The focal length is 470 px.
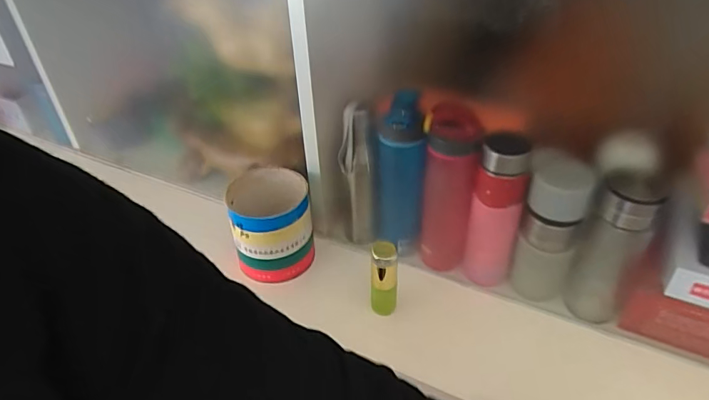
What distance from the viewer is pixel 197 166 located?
2.696 feet

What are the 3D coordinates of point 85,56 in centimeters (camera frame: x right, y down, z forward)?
(-45.0, -24.0, 79.3)

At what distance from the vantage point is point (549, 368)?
23.25 inches

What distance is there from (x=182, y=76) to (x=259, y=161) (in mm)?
170

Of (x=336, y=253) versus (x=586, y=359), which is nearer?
(x=586, y=359)

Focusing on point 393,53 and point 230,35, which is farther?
point 393,53

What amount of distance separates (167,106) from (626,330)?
2.468 ft

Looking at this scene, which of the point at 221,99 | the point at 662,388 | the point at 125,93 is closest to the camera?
the point at 662,388

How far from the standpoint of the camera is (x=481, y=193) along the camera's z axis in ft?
1.937

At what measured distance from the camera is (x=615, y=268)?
57.3cm

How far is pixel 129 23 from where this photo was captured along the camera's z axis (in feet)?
2.246

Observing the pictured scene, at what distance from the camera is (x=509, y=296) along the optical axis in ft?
2.127

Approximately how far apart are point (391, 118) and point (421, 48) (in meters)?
0.171

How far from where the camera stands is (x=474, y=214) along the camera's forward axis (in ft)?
2.013

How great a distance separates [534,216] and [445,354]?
215mm

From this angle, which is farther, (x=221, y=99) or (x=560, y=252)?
(x=221, y=99)

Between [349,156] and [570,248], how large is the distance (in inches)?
12.00

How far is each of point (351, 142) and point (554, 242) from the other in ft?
0.950

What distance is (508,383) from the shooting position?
59.7 centimetres

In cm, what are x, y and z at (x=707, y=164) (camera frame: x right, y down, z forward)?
(39.6, -4.0, 53.2)

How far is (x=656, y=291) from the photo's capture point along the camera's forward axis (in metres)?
0.546

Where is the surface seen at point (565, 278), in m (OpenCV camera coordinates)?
(0.275, 0.102, 0.615)

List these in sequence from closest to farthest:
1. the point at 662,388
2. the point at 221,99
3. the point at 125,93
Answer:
the point at 662,388 < the point at 221,99 < the point at 125,93
